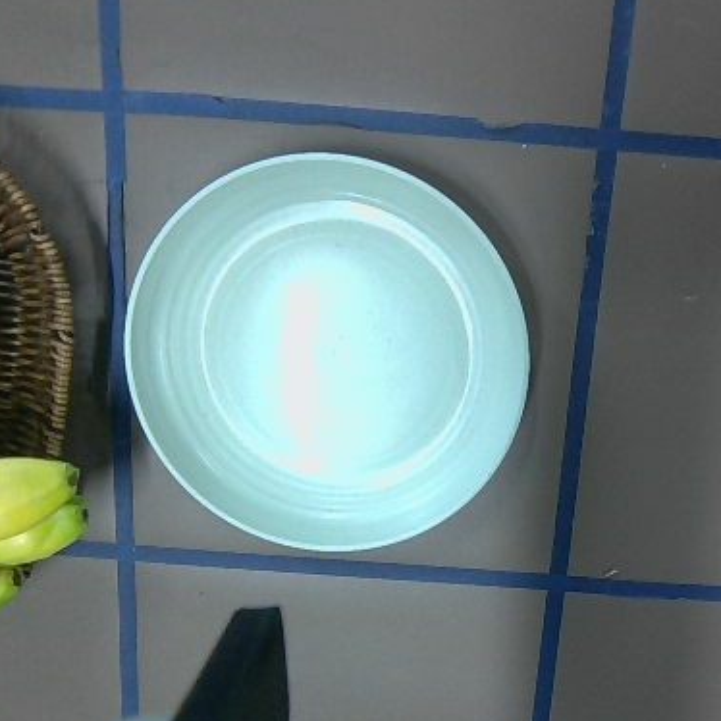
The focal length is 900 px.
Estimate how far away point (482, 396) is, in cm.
45.6
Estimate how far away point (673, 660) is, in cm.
51.5
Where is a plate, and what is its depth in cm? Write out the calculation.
Location: (326, 340)
Opposite edges: (126, 351), (527, 351)
Size in pixels = 527 - 126 = 401 px
True size: about 19.5 cm
Depth = focal length * true size / size in pixels = 900 * 19.5 / 401 = 43.8 cm
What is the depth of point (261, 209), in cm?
43.0
